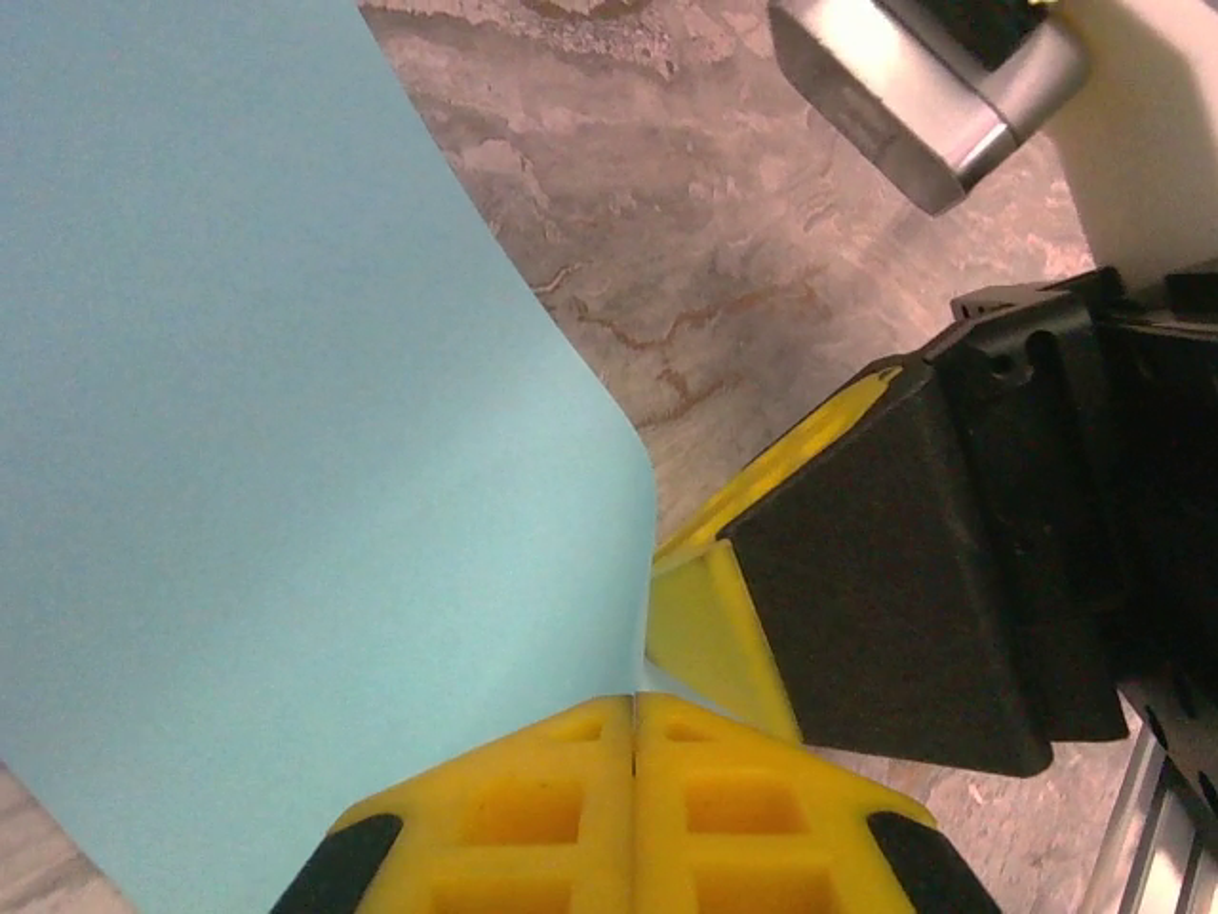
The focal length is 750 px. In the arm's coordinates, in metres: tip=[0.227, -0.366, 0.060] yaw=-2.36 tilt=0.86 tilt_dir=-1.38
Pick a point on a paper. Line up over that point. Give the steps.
Paper: pixel (328, 503)
Going straight down, the gripper lands at: (492, 709)
Offset right in the image ≈ -0.031 m
Offset up in the image ≈ 0.033 m
Image right, in the arm's axes = (cos(yaw), sin(yaw)) = (cos(-2.36), sin(-2.36)) = (-0.710, -0.704)
Image up, in the arm's axes = (-sin(yaw), cos(yaw)) = (0.704, -0.710)
Move = offset right * image right + offset up * image up = -0.031 * (-0.710, -0.704) + 0.033 * (0.704, -0.710) = (0.045, -0.002) m
Goal = tip + move = (0.227, -0.366) + (0.045, -0.002) = (0.272, -0.368) m
Distance to move = sqrt(0.045^2 + (-0.002)^2) = 0.045 m
Lined up to begin with (within 0.02 m)? 0.045 >= 0.02, so no
